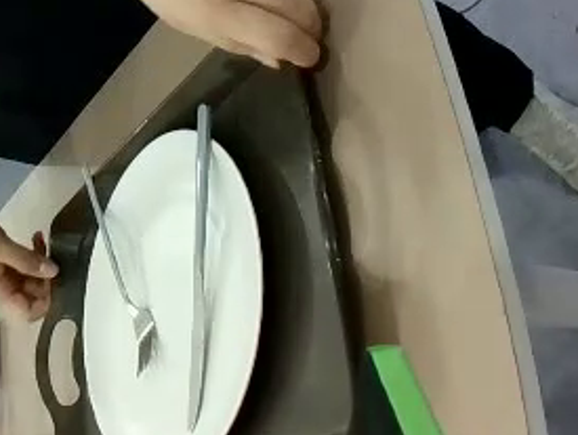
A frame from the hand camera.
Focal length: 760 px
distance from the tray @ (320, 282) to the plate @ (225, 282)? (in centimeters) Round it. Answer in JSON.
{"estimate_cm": 9}
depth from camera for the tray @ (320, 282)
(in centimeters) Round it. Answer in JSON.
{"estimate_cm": 44}
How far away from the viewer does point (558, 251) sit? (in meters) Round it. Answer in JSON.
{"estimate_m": 1.28}
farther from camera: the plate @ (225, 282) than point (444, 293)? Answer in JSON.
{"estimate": true}
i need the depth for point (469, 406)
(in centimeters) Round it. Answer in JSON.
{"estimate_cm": 35}
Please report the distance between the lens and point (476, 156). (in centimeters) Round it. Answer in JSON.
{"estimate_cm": 37}
